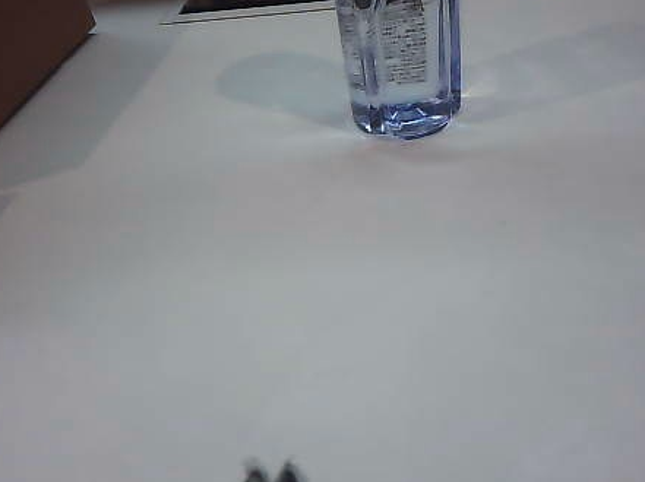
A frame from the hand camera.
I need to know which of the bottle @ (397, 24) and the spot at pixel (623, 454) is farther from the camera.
bottle @ (397, 24)
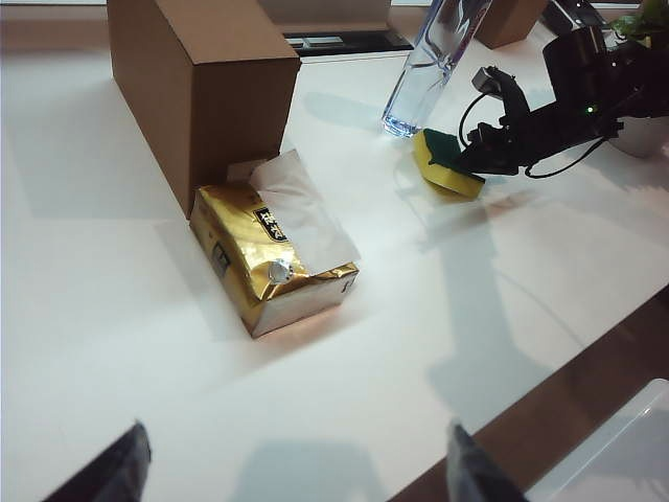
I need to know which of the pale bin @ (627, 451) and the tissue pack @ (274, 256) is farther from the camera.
pale bin
